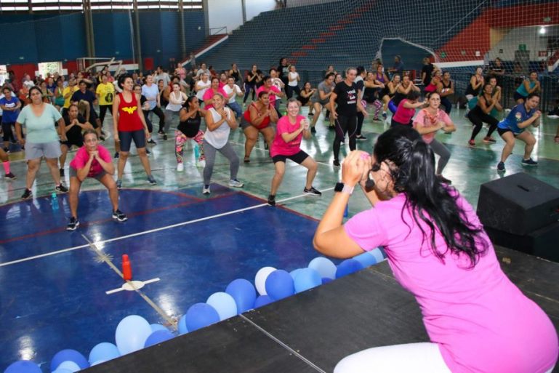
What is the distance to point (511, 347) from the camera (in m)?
1.99

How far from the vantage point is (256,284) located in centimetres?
514

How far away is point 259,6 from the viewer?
1320 inches

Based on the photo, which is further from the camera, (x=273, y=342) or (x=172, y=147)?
(x=172, y=147)

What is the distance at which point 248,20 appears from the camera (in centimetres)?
3372

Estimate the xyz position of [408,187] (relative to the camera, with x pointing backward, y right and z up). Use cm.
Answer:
(-217, 50, 0)

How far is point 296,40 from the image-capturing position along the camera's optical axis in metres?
29.3

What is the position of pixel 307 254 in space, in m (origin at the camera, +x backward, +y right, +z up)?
(-6.35, 0.31, -0.77)

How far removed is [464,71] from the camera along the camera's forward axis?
20.8 metres

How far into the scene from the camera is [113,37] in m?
33.6

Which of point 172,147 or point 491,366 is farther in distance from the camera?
point 172,147

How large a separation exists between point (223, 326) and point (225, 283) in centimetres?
211

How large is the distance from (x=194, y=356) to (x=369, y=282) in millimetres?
1514

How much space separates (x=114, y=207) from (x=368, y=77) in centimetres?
1004

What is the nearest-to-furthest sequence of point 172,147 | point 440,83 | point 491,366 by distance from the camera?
point 491,366 → point 172,147 → point 440,83

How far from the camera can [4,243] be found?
7086mm

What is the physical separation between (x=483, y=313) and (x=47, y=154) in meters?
8.12

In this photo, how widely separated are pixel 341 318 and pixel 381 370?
150 cm

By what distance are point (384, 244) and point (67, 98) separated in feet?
47.6

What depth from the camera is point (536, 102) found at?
963 cm

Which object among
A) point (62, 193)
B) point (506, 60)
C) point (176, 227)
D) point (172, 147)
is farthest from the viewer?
point (506, 60)

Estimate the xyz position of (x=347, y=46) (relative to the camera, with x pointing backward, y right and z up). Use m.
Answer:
(-26.47, 3.20, 6.61)

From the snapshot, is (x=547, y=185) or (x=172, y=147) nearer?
(x=547, y=185)
